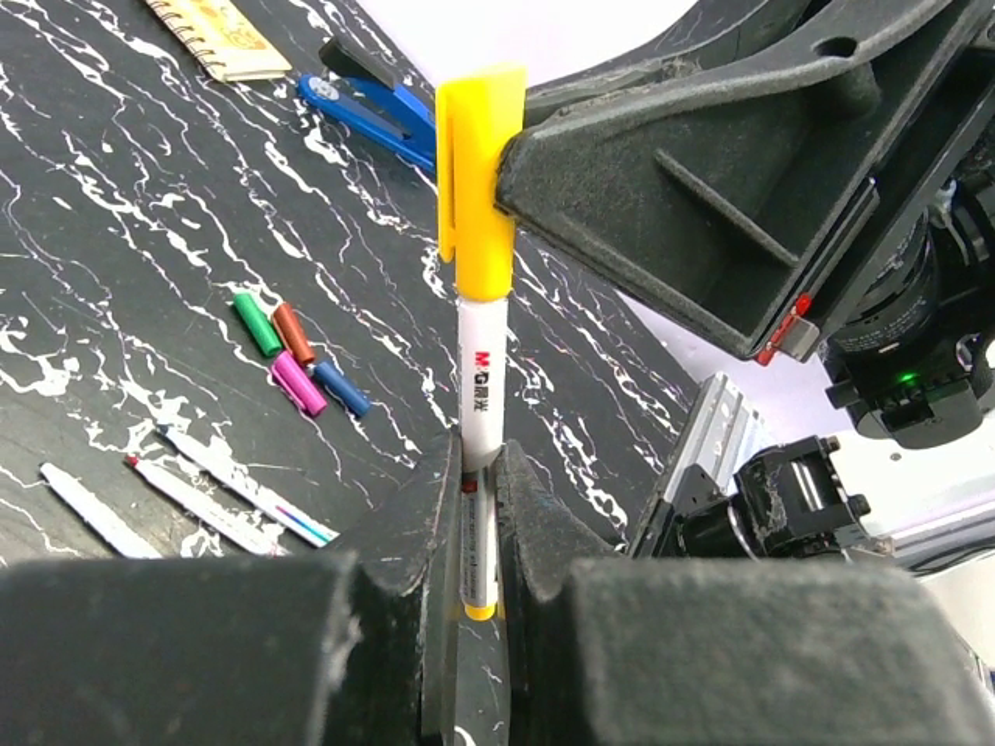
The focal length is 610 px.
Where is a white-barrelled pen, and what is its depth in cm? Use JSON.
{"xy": [171, 485], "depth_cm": 29.3}
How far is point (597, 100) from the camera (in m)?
0.112
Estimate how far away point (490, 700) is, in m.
0.340
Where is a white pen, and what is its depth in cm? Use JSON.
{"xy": [129, 544], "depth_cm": 26.8}
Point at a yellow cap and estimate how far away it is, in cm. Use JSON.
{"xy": [482, 108], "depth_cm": 9.8}
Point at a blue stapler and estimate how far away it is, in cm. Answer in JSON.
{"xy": [409, 135], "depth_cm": 57.4}
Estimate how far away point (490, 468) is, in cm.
13.9
